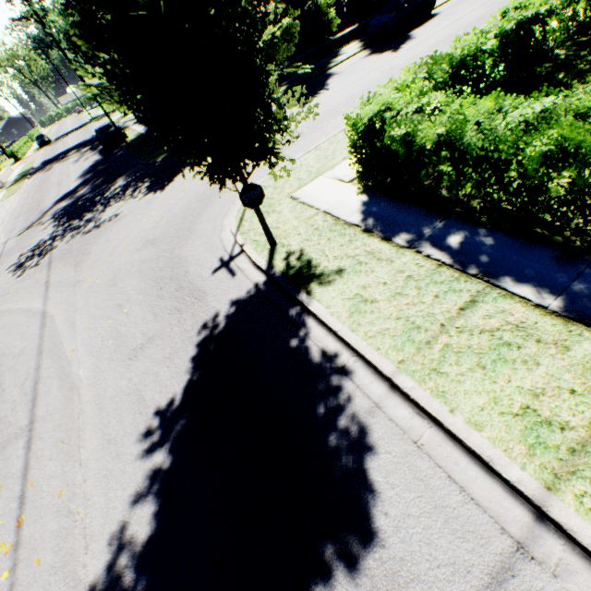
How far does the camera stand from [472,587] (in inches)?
101

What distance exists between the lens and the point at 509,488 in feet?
9.55

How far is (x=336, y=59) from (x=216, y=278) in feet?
65.0

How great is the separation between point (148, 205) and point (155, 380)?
30.3 feet

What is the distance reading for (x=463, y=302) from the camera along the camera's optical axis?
432cm

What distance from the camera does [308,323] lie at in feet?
16.9

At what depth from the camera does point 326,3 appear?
19.5 m

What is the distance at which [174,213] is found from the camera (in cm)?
1058

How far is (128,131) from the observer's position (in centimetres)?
2847

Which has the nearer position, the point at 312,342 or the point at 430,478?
the point at 430,478

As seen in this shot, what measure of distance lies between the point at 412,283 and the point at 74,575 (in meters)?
6.02

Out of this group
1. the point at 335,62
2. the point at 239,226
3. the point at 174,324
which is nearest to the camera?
the point at 174,324

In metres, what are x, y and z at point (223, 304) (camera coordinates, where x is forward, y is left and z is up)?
(6.29, 1.54, -0.19)

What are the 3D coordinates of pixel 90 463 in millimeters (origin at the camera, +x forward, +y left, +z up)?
(4660, 3240, -2643)

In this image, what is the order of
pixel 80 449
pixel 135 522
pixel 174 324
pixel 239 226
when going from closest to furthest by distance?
pixel 135 522
pixel 80 449
pixel 174 324
pixel 239 226

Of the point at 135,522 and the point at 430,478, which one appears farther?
the point at 135,522

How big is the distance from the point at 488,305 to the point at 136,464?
5620 mm

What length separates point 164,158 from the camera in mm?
16328

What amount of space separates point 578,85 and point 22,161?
65.1 metres

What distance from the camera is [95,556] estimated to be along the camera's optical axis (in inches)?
146

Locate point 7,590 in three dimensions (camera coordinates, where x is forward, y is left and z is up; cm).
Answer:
(377, 367, -377)

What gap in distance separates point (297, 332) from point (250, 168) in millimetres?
8364

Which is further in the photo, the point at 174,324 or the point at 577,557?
the point at 174,324
